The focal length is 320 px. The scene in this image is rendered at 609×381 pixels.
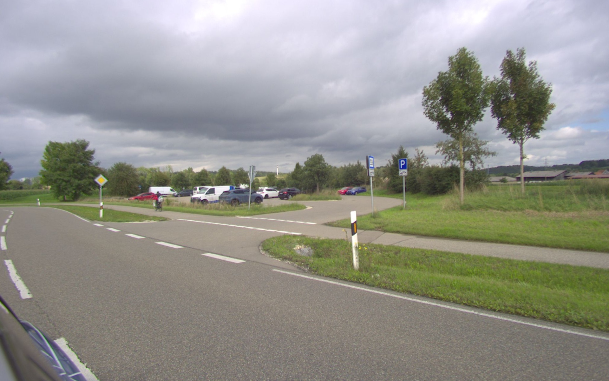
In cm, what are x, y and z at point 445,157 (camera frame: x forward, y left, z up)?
(2628, -1209, 258)

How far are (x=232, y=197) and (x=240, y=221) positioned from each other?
472 inches

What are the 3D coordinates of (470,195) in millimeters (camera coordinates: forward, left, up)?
(19953, -10738, -371)

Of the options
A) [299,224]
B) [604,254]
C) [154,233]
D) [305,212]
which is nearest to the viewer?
[604,254]

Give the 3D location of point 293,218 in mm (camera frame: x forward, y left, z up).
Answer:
(18056, 364, -1594)

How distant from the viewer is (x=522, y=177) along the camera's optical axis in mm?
16630

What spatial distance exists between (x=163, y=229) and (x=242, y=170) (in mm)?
41682

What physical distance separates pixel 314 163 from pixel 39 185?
5150 centimetres

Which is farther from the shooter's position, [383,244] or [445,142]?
[445,142]

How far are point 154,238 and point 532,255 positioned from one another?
11.5 meters

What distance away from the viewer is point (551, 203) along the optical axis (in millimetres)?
13168

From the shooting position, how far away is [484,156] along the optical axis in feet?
76.2

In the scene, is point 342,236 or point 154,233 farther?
point 154,233

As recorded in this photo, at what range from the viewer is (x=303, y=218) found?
1734 cm

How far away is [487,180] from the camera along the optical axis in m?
22.7

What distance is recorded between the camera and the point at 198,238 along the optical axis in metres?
11.1

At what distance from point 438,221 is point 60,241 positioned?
1367cm

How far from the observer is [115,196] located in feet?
234

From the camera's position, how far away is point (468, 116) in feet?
47.2

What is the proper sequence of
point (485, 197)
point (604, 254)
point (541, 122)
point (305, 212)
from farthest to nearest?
point (305, 212) → point (485, 197) → point (541, 122) → point (604, 254)

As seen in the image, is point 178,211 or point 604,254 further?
point 178,211

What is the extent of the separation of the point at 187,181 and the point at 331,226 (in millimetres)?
61754

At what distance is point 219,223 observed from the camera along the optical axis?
55.5 feet
